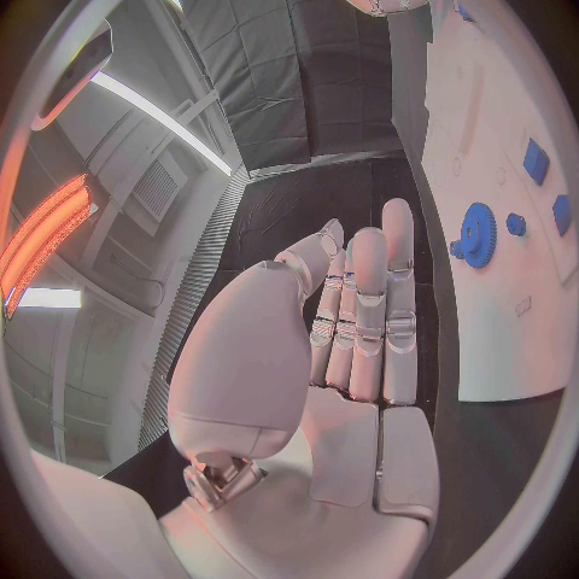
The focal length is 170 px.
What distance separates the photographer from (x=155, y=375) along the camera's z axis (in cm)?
123.7

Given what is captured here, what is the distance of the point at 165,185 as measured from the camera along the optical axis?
1.543 metres

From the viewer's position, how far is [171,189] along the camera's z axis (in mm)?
1638

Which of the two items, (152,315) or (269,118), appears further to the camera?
(152,315)

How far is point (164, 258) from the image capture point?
1545 millimetres

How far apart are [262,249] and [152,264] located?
147.0cm

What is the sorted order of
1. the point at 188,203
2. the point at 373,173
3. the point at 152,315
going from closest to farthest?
the point at 373,173 → the point at 152,315 → the point at 188,203

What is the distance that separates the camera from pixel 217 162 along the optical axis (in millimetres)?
1520

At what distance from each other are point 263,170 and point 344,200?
0.896 m

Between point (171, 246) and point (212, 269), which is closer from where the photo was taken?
point (212, 269)

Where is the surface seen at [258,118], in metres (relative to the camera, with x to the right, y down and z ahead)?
(-0.224, -0.931, 0.869)

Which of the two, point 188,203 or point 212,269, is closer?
point 212,269

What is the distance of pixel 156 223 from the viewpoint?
1531 millimetres

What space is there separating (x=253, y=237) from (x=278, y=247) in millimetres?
244

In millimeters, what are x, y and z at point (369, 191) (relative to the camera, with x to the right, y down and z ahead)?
(446, -459, 821)

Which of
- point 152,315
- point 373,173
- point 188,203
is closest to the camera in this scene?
point 373,173

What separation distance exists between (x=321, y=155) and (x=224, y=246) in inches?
36.09

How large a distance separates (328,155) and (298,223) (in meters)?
0.543

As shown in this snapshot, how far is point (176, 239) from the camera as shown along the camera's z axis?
5.390ft

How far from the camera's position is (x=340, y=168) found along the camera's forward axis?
966mm

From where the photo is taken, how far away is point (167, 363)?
1.216 meters

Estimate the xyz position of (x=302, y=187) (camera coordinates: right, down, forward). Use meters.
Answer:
(0.070, -0.572, 1.055)

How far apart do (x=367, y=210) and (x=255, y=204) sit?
847 millimetres
